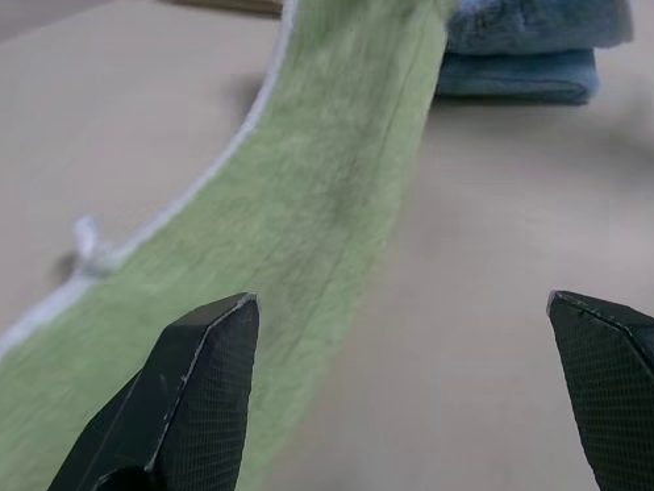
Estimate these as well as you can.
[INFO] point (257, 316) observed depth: 4.2 in
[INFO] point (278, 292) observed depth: 7.8 in
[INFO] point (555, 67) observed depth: 12.2 in
